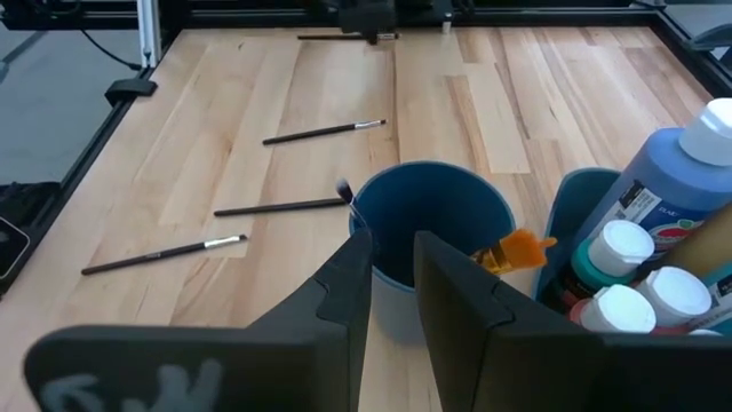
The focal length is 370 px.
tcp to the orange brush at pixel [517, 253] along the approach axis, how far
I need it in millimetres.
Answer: 26 millimetres
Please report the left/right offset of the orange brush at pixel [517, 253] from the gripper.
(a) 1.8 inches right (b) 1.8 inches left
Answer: (a) 1.8 inches right
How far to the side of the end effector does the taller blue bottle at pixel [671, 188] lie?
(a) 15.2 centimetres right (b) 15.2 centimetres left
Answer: (a) 15.2 centimetres right
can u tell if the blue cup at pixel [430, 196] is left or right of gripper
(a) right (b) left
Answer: (a) right
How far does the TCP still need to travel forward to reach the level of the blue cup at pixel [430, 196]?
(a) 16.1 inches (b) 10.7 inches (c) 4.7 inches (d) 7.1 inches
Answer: (c) 4.7 inches
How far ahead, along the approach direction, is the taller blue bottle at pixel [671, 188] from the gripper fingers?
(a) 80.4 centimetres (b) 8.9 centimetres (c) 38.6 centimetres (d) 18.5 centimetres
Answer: (b) 8.9 centimetres
